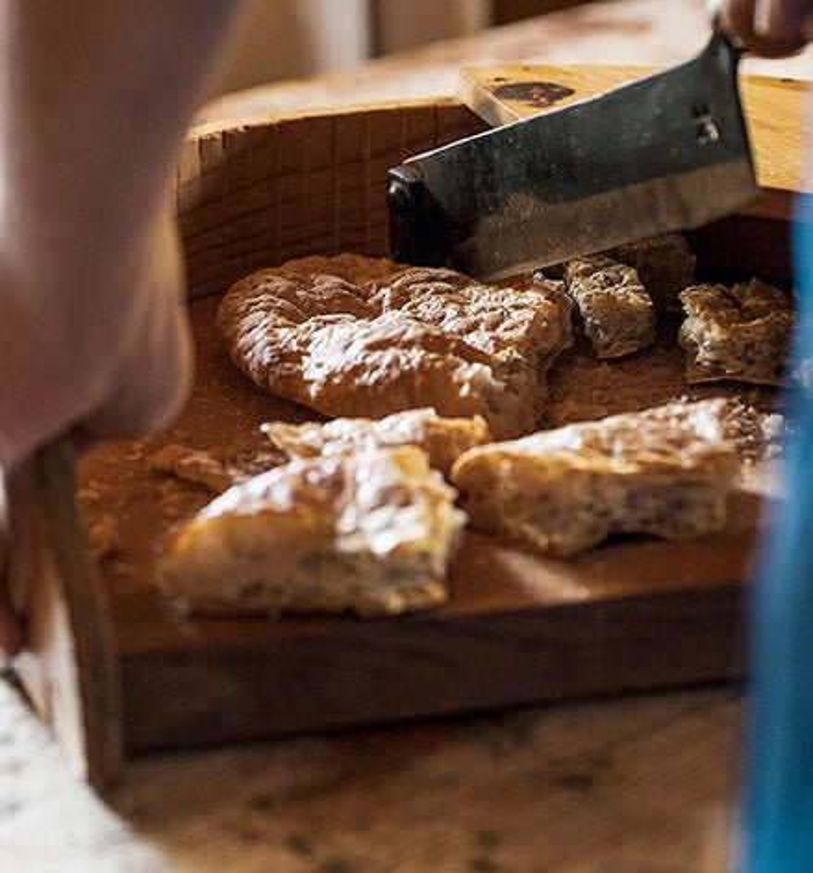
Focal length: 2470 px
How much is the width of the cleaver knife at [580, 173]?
7.1 centimeters

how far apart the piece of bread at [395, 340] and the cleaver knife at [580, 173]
13.0 centimeters

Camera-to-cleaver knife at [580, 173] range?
122.5 centimeters

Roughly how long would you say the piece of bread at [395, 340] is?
17.3 centimeters

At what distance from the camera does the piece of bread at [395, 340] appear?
118.7 centimeters

